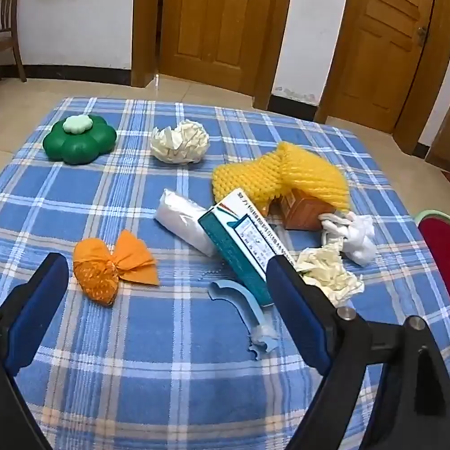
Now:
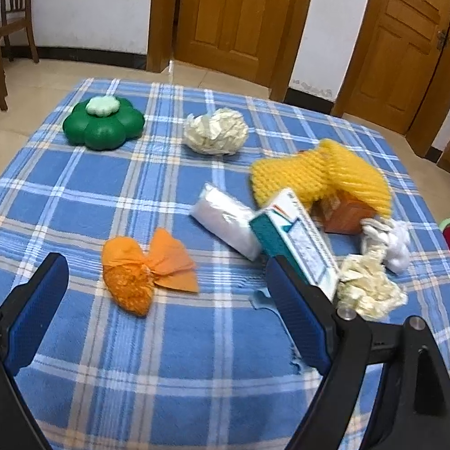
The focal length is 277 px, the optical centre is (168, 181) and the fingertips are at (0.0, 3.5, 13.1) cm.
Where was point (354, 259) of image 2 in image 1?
[311, 252]
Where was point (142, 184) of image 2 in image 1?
[113, 192]
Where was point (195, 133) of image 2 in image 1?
[160, 144]
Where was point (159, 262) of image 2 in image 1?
[122, 259]
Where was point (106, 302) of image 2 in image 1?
[79, 295]
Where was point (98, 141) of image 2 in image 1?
[73, 156]
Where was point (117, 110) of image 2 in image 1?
[90, 128]
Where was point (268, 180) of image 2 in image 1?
[227, 183]
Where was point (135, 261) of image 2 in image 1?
[101, 258]
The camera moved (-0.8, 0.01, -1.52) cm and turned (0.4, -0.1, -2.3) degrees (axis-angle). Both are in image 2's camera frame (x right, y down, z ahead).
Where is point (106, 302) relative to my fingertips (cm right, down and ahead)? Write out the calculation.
In image 1: (79, 295)
Lens distortion: too large to triangulate
Depth by eye ≈ 17.9 cm
Right of the camera ≈ -4.4 cm
Down from the camera ≈ 8.6 cm
From the fingertips = (right, down, depth) - fingertips = (-4.4, 8.6, 17.9) - (0.0, 3.5, 13.1) = (-4.4, 5.1, 4.8) cm
If I closed now, would that point be between the fingertips? no
